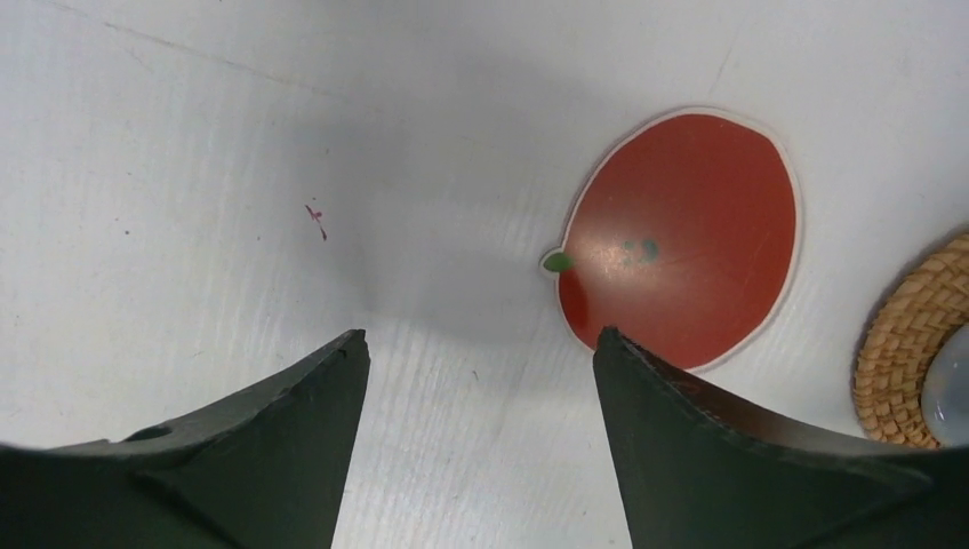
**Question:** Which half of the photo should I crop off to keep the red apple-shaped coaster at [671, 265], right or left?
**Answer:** left

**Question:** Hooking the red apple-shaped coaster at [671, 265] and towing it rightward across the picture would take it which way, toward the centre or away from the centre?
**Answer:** away from the centre

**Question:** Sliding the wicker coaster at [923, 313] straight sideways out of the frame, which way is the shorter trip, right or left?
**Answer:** right

